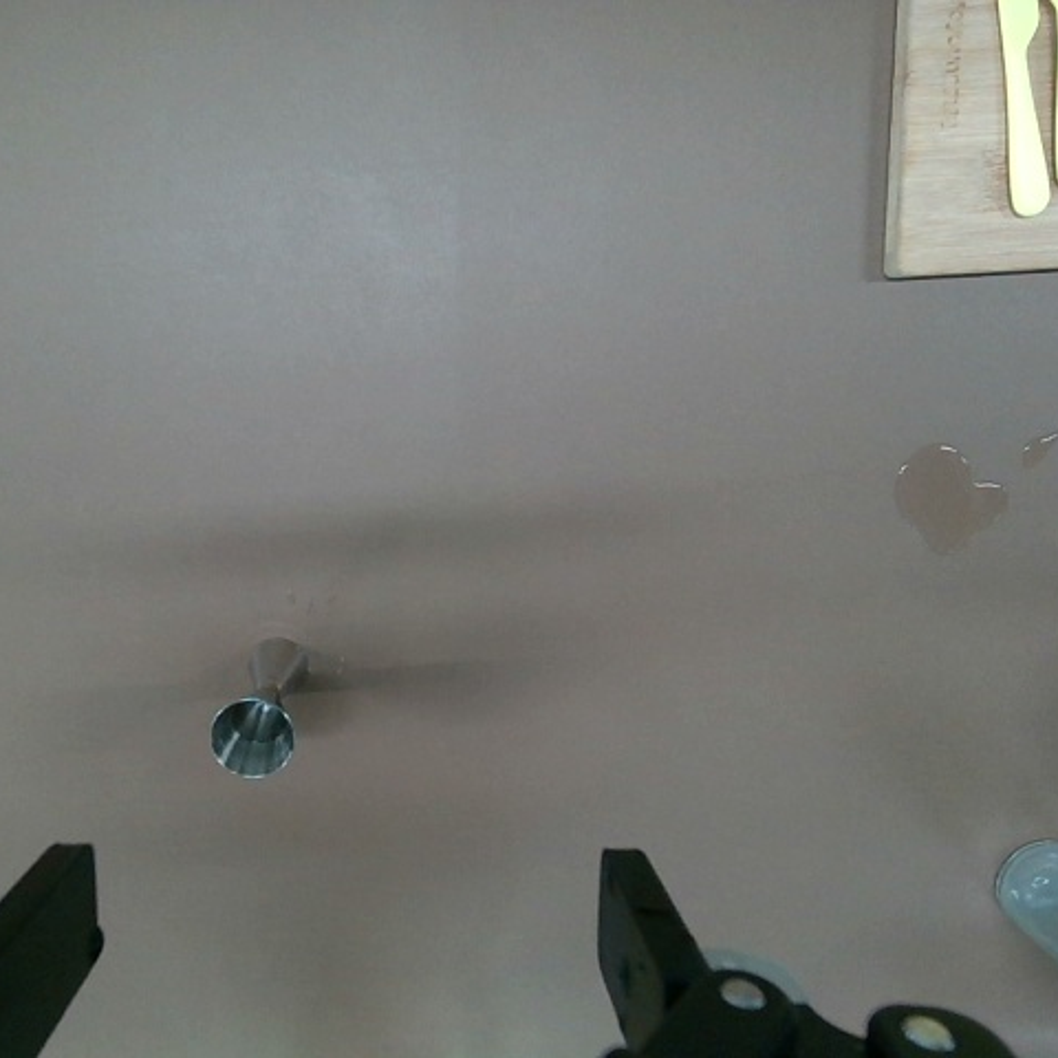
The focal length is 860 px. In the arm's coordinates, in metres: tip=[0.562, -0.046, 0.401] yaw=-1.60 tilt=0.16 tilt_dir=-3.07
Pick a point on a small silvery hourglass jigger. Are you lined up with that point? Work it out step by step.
Small silvery hourglass jigger: at (254, 737)
Spot straight below the gripper: (380, 483)
Gap right in the picture ≈ -0.075 m
Gap up in the picture ≈ -0.128 m
Picture right, in the arm's axes = (cos(yaw), sin(yaw)) = (cos(-1.60), sin(-1.60)) = (-0.029, -1.000)
Picture up, in the arm's axes = (-sin(yaw), cos(yaw)) = (1.000, -0.029)
Move = gap right × picture right + gap up × picture up = -0.075 × (-0.029, -1.000) + (-0.128) × (1.000, -0.029) = (-0.126, 0.079) m
Goal = tip + move = (0.562, -0.046) + (-0.126, 0.079) = (0.436, 0.033) m
Distance to move = √((-0.126)² + 0.079²) = 0.149 m
Lined up (within 0.02 m)? 0.149 ≥ 0.02, so no
